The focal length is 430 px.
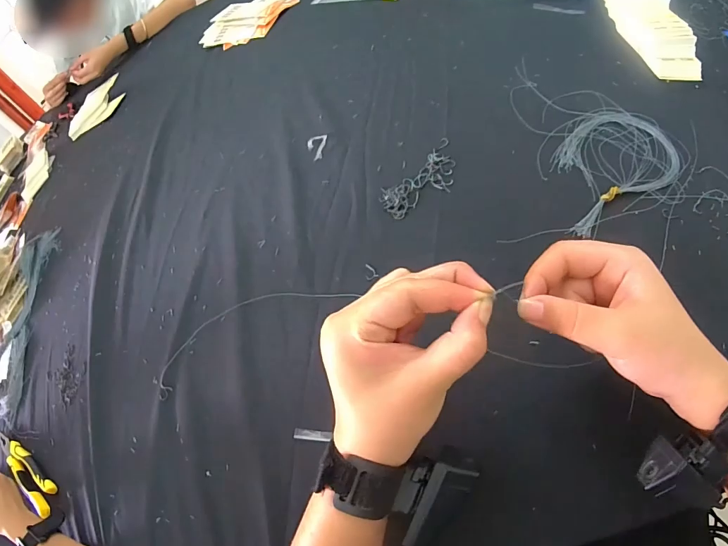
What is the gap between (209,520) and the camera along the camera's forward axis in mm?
316

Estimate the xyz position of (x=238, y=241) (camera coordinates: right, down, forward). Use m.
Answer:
(-0.133, -0.035, 0.445)

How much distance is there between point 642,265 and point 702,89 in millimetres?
367

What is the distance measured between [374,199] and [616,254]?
0.802 feet

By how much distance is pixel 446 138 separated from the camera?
0.424 m

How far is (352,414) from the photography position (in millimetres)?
226

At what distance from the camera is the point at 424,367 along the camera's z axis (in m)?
0.212

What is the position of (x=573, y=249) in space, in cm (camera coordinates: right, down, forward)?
(12.1, -1.7, 22.9)

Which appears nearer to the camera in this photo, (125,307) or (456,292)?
(456,292)

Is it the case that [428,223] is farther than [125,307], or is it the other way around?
[125,307]

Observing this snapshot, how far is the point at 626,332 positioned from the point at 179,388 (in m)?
0.380

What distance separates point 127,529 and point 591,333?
0.447 m

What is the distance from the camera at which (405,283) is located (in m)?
0.221

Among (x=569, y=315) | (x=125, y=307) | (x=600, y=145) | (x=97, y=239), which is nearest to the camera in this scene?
(x=569, y=315)

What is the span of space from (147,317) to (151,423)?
124 mm

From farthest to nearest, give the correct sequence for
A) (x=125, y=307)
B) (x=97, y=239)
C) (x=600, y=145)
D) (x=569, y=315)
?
(x=97, y=239)
(x=125, y=307)
(x=600, y=145)
(x=569, y=315)

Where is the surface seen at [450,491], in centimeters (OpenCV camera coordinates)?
(5.2, 13.3, 23.5)

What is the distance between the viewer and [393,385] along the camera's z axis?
214mm

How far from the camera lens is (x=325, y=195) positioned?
0.437 metres

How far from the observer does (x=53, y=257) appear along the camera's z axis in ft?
1.908

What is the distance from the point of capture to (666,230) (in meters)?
0.311

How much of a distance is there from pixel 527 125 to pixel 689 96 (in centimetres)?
22.4
